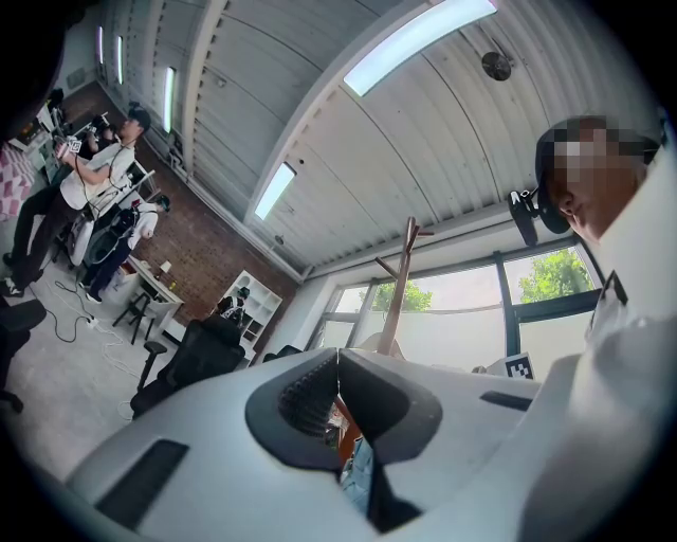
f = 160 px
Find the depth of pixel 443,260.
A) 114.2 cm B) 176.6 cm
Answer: B)
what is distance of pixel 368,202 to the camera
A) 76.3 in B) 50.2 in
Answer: A)
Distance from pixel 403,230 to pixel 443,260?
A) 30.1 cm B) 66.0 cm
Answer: B)
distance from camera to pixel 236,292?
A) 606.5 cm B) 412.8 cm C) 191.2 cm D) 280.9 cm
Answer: D)
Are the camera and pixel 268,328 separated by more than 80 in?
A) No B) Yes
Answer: B)
